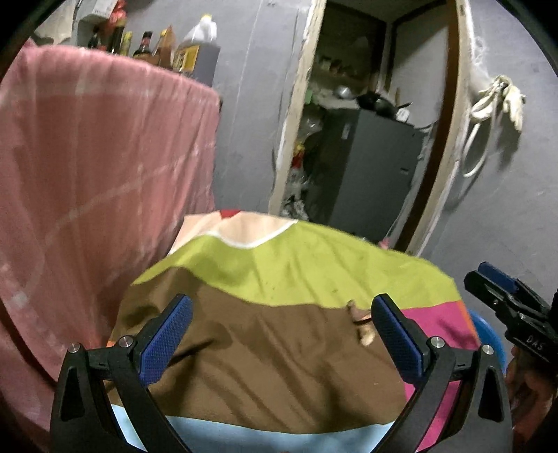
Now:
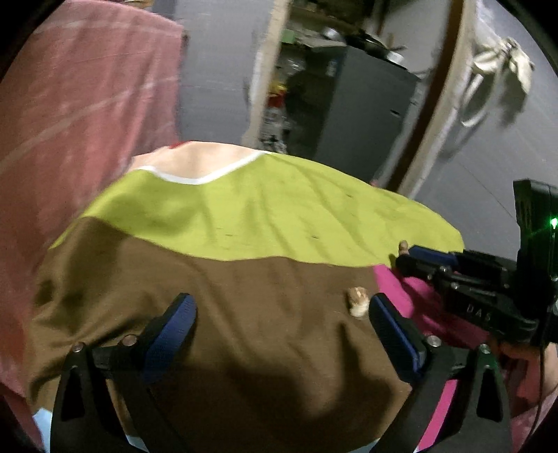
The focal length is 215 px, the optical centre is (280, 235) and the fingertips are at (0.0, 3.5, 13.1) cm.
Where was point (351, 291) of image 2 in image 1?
[361, 327]
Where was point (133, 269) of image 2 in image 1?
[209, 307]
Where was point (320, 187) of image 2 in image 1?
[338, 251]
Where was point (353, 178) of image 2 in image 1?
[364, 242]
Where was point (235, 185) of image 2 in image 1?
[276, 249]
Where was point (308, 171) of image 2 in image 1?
[329, 238]
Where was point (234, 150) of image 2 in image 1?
[272, 220]
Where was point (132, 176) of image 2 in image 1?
[204, 239]
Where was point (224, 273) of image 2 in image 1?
[272, 314]
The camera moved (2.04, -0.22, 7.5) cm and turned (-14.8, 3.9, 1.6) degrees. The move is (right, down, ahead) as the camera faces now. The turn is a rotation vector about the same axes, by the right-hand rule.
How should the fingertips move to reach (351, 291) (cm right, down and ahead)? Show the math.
Same point in image 1: (361, 327)
Lens distortion: too large to triangulate
Estimated depth: about 16.1 cm
Right of the camera: about 5.7 cm
Down from the camera: about 4.5 cm
Offset = (right, down, depth) - fingertips = (5.7, 4.5, 16.1) - (0.0, 3.5, 13.1) = (5.7, 1.0, 3.0) cm
Between the fingers? no
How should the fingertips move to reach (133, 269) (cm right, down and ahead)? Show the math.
Same point in image 1: (209, 307)
Lens distortion: too large to triangulate
Estimated depth: about 11.8 cm
Right of the camera: about -9.8 cm
Down from the camera: about 2.3 cm
Offset = (right, down, depth) - fingertips = (-9.8, 2.3, 11.8) - (0.0, 3.5, 13.1) = (-9.8, -1.2, -1.3) cm
Between the fingers? no
